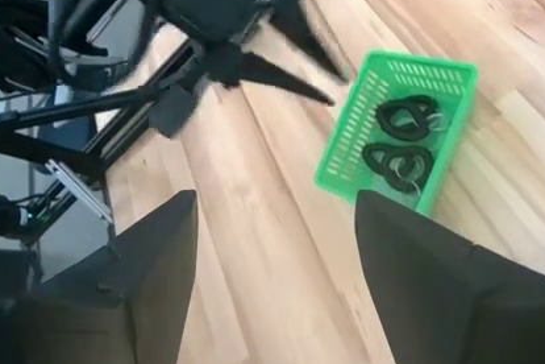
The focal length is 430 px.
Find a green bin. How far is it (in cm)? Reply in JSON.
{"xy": [345, 147], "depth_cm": 45.4}
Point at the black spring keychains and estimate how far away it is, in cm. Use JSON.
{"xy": [398, 151], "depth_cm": 44.1}
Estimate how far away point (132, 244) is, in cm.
7.3
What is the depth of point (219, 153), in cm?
63.0
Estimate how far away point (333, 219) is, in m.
0.480
